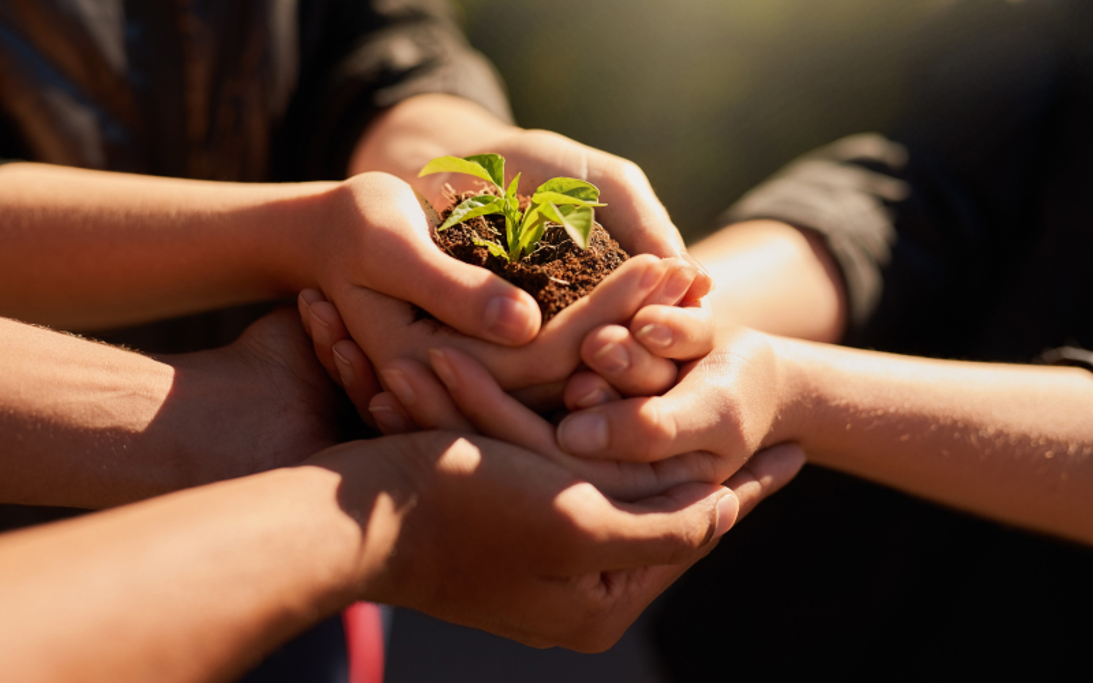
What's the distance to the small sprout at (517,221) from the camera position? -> 28.9cm.
